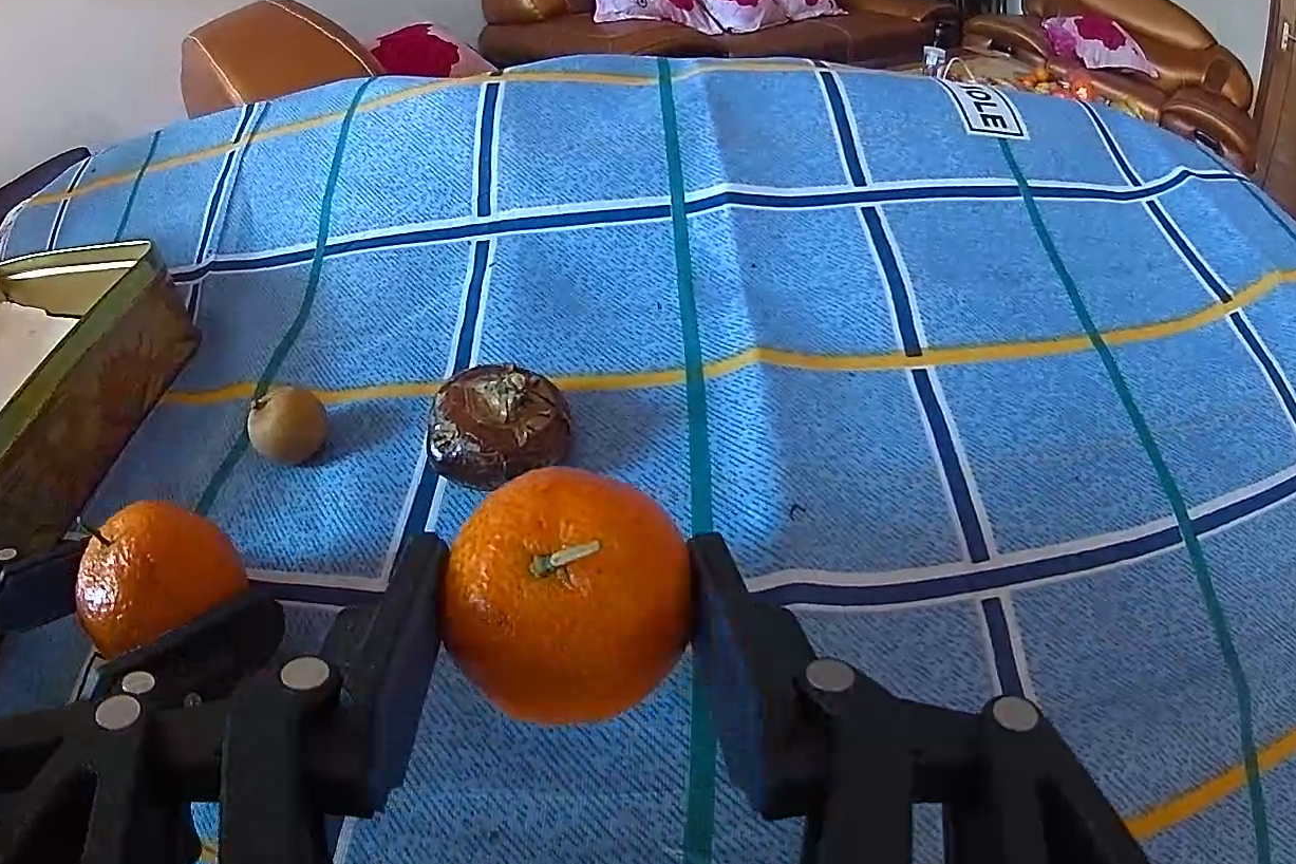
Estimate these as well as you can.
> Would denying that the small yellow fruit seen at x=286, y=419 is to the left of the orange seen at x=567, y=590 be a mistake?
Yes
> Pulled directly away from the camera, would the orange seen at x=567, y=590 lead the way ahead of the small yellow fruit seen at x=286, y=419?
No
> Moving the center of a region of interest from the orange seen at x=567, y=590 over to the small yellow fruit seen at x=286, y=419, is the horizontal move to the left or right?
Left
